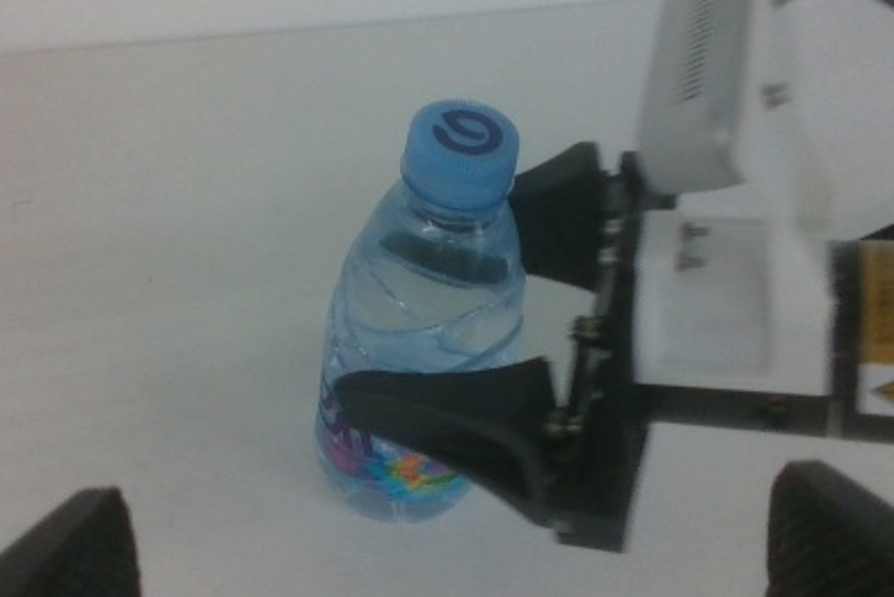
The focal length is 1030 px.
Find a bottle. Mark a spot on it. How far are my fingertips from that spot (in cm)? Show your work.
Where the fingertips would meet: pixel (464, 553), depth ≈ 11.9 cm
Bottle: pixel (433, 280), depth ≈ 29.8 cm
Forward = object depth - fingertip depth = 29.8 - 11.9 = 17.9 cm
Right of the fingertips ≈ -0.3 cm
Down from the fingertips ≈ -3.2 cm
Distance = sqrt(forward^2 + right^2 + down^2) = sqrt(17.9^2 + (-0.3)^2 + (-3.2)^2) = 18.2 cm
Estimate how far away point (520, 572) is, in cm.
38.1
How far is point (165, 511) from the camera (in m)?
0.380
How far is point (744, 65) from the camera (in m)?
0.237
